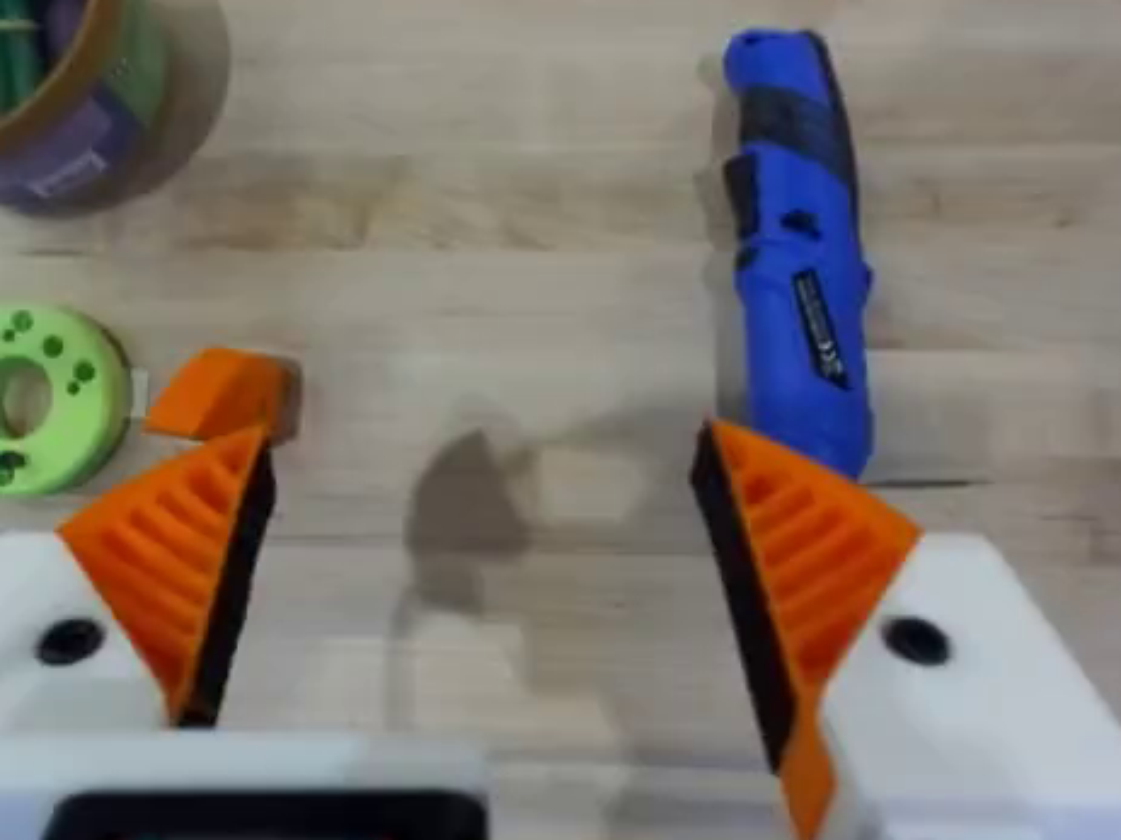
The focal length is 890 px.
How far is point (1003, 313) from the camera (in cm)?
38.6
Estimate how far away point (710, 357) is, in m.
0.39
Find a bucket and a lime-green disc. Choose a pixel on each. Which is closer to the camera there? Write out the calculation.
Bucket: at (32, 165), depth ≈ 35.8 cm
Lime-green disc: at (15, 340), depth ≈ 39.8 cm
Comparison: 35.8 < 39.8
Closer to the camera: bucket
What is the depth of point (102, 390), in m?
0.39
